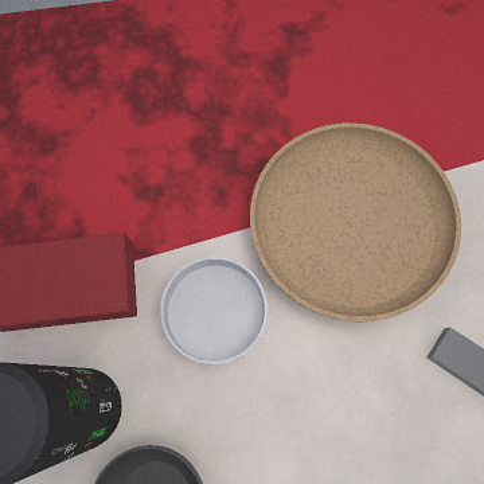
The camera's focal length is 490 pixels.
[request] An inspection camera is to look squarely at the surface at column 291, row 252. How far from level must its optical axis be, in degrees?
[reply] approximately 90 deg
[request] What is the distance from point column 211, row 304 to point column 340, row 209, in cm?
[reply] approximately 12 centimetres
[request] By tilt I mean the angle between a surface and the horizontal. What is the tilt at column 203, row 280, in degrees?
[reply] approximately 0 deg
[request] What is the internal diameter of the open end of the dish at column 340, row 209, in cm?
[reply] approximately 14 centimetres
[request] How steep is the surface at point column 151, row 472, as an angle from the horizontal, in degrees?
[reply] approximately 0 deg
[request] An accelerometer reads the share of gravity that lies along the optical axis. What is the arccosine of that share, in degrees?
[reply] approximately 16 deg
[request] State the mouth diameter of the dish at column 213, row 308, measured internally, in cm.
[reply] approximately 7 centimetres
